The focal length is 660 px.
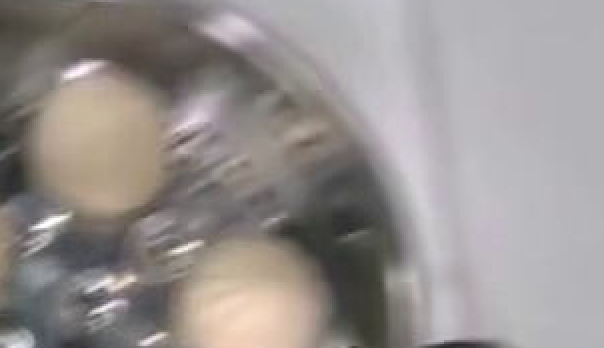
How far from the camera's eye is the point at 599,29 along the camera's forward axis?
2.629ft

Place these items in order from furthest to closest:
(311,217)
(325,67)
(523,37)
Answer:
(523,37)
(325,67)
(311,217)

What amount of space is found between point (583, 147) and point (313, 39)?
0.299 m

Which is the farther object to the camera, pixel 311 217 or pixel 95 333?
pixel 311 217

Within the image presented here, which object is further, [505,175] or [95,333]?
[505,175]

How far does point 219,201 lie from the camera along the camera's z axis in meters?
0.362

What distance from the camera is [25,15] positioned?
31.6 centimetres

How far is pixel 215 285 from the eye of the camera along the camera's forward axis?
12.18 inches

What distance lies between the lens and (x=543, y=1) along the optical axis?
78.4cm

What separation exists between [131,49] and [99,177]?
0.079 metres

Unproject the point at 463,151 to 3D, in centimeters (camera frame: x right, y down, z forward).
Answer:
(14.6, -2.0, 64.6)

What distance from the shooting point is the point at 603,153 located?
72.4 cm

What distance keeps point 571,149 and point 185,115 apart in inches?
18.70

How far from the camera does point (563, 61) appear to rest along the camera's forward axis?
2.498 ft

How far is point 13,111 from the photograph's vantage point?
0.343 m

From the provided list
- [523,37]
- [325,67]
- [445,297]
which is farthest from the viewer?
[523,37]

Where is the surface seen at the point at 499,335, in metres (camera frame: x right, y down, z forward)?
(0.163, 0.137, 0.580)

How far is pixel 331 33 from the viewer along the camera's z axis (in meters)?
0.656

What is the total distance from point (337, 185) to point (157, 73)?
11.9 cm

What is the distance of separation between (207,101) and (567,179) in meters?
0.447

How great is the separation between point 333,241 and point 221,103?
10.1cm

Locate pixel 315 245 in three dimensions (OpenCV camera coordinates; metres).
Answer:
(0.005, 0.036, 0.337)

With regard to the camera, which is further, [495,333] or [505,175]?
[505,175]
